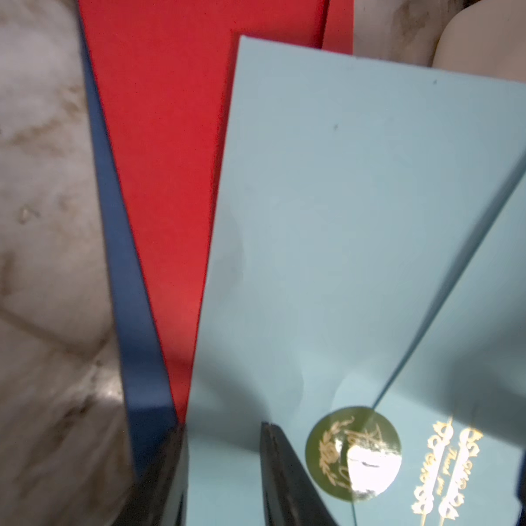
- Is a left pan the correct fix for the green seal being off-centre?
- no
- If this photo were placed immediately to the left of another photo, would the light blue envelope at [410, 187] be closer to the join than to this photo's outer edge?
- yes
